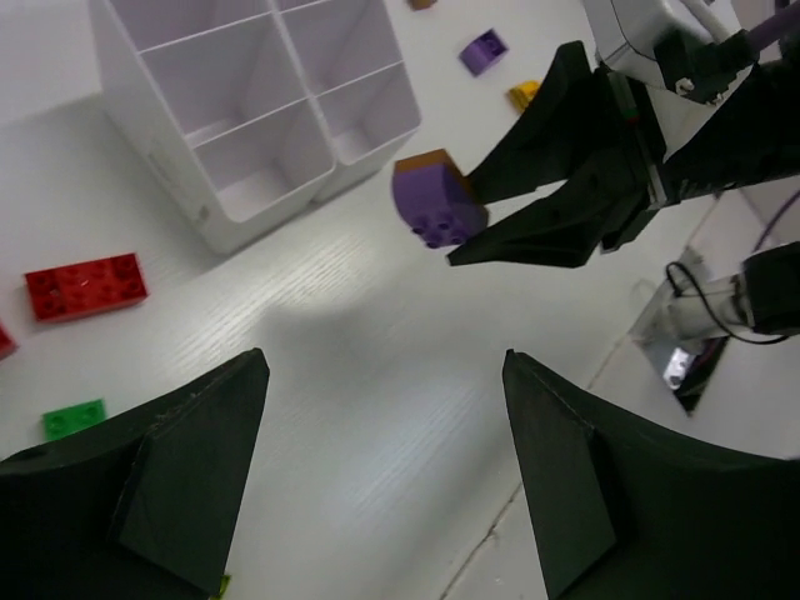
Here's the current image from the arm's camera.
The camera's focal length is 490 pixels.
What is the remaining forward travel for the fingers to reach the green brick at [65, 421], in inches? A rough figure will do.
Around 2 in to go.

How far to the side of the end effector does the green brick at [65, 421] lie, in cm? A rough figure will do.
Just about 19 cm left.

